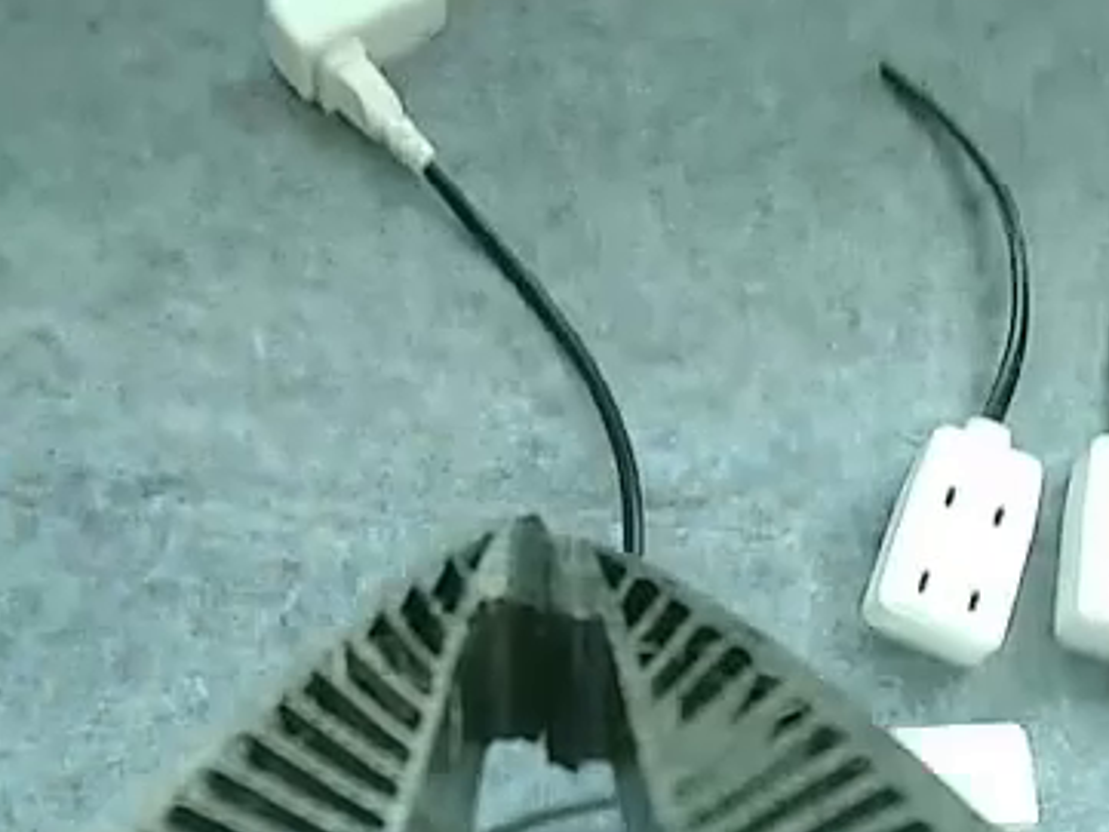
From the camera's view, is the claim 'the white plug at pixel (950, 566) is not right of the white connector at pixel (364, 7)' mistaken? yes
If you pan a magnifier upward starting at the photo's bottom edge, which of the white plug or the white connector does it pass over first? the white plug
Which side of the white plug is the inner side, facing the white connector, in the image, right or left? left
